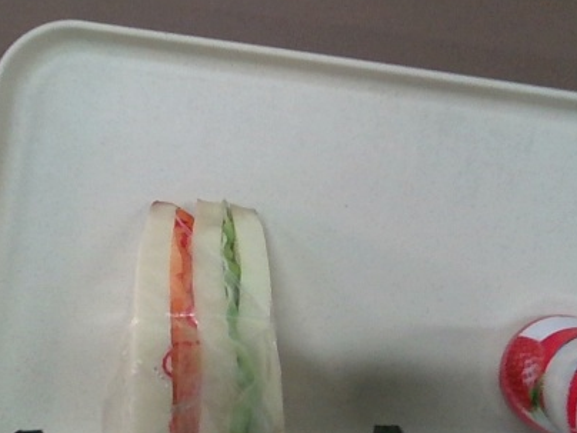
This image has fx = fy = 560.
- Depth of the sandwich at (200, 382) from the viewer? (in cm) Roughly is fine. Just the number.
= 16
- How far is the spot at (204, 67) from me, looking through this camera? (in cm) Roughly is fine. Just the number.
= 24
- How far is the spot at (229, 43) from where the picture was taken? (in cm) Roughly is fine. Just the number.
= 23
- Tell me how far into the scene the spot at (489, 65) sits, measured from the camera. (in cm) Roughly is fine. Just the number.
= 25
- Distance from the spot at (282, 242) to the sandwich at (200, 382)? (in cm) Roughly is fine. Just the number.
= 9
- How far does the spot at (49, 15) lie from the point of view of this shot? (in cm) Roughly is fine. Just the number.
= 24
- From where this photo was taken, how far away is the spot at (510, 272)? (in cm) Roughly is fine. Just the number.
= 24
